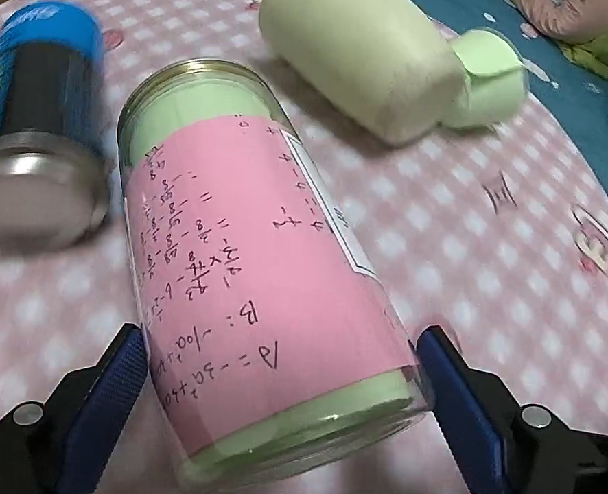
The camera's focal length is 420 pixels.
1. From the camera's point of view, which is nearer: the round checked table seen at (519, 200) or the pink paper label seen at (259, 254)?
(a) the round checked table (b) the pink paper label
b
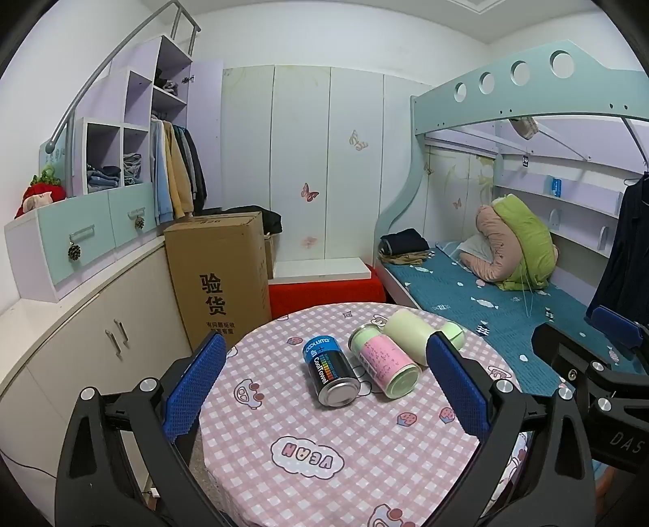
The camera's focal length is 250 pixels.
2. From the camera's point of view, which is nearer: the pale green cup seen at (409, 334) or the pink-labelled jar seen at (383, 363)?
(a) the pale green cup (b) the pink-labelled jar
b
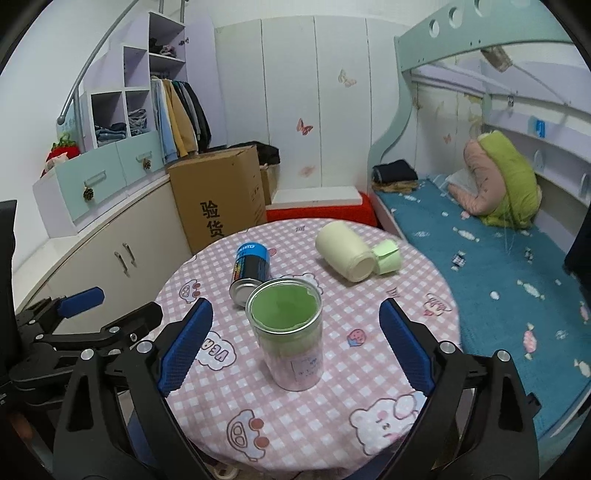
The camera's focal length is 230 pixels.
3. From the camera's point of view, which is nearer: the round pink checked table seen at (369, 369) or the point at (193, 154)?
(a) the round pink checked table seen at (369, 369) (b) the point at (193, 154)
a
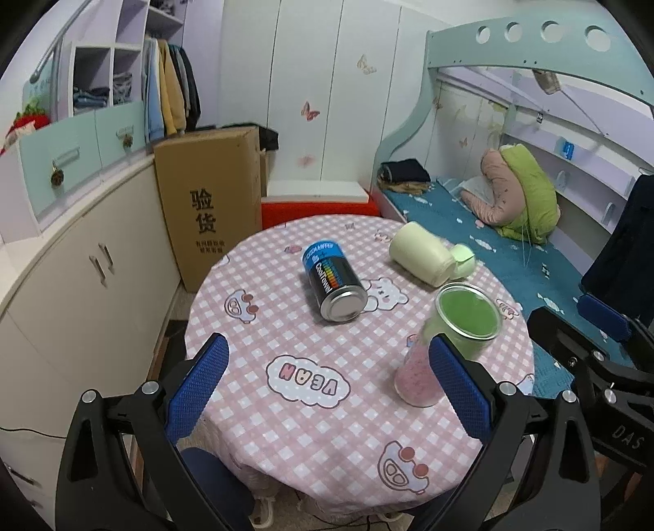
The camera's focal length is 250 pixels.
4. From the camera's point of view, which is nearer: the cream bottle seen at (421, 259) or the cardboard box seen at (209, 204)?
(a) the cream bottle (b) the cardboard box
a
